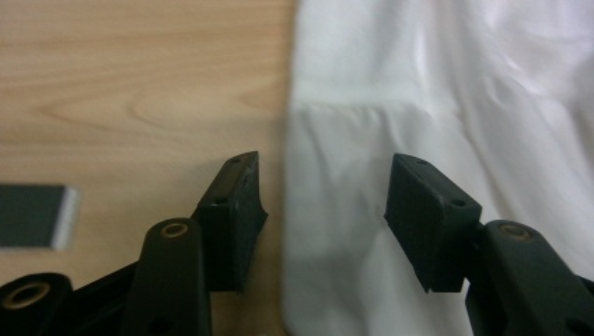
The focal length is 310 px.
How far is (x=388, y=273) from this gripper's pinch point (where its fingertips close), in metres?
0.042

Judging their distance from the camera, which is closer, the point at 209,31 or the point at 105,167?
the point at 105,167

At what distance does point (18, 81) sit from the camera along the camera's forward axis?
15.0 centimetres

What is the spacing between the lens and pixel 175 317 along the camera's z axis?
5.0cm

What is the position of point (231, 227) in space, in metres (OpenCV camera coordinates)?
(-0.017, 0.015, 0.077)

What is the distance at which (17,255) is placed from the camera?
0.412ft

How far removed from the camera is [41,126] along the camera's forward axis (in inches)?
5.68

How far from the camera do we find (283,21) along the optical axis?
176mm

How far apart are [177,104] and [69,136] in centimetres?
5.2

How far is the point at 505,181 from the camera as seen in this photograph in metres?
0.155

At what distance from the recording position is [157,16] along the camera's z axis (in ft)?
0.561

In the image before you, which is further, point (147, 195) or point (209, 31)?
point (209, 31)

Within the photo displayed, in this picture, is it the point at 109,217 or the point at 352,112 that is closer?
the point at 109,217

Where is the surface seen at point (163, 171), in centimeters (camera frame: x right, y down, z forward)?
(-6.4, 0.2, 14.4)

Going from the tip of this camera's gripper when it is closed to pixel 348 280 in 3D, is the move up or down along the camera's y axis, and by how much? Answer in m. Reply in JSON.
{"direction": "down", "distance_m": 0.041}

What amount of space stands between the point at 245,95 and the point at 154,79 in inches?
1.90

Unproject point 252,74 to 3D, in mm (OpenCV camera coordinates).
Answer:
(-25, -52, 168)

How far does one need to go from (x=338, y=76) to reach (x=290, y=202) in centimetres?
7.7

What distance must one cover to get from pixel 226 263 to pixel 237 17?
0.493 feet

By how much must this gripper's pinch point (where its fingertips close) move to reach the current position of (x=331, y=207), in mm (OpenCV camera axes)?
(6, 11, 27)

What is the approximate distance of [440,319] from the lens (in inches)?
4.96

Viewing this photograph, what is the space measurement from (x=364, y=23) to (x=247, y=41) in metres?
0.068

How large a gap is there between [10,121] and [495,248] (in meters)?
0.199

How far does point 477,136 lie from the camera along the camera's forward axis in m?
0.161

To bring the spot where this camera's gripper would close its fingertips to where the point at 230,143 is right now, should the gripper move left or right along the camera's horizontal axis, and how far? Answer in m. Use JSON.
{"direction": "left", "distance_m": 0.043}
